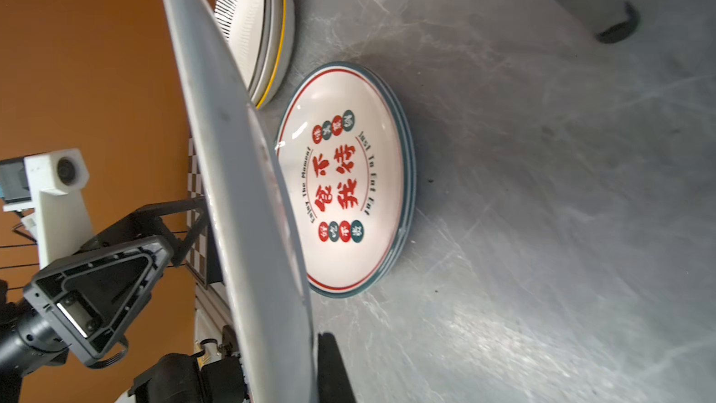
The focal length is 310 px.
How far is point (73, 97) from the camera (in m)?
0.586
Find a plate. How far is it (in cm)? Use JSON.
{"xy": [345, 148], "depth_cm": 28.6}
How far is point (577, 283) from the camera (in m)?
0.159
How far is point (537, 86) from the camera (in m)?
0.175
